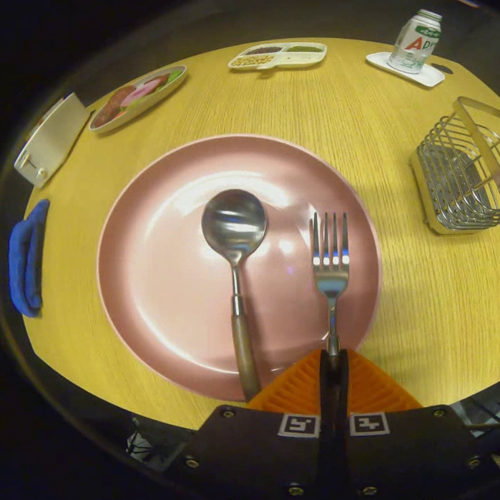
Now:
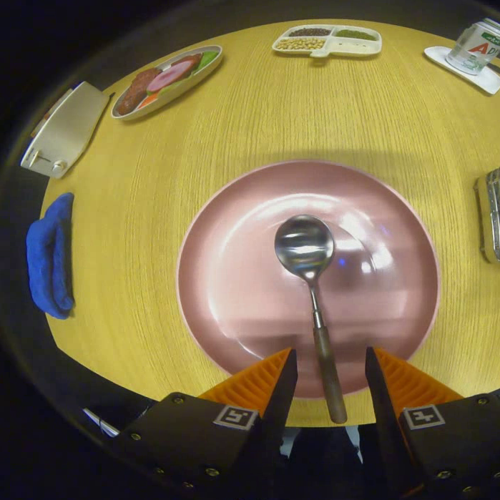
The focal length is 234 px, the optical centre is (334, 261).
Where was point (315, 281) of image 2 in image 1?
[241, 262]
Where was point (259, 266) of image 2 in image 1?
[186, 249]
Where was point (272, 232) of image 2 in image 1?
[200, 211]
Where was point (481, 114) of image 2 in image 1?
[419, 104]
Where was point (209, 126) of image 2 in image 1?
[164, 134]
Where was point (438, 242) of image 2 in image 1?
[375, 216]
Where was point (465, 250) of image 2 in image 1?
[406, 223]
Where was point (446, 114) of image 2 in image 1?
[380, 106]
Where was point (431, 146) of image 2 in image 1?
[362, 132]
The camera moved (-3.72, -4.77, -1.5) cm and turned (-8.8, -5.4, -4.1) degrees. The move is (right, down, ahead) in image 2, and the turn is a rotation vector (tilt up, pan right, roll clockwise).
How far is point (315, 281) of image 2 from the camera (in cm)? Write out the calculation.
Match in image 1: (241, 262)
Lens distortion: too large to triangulate
Depth ≈ 17.0 cm
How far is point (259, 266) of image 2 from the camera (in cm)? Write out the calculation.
Match in image 1: (186, 249)
Lens distortion: too large to triangulate
Depth ≈ 17.5 cm
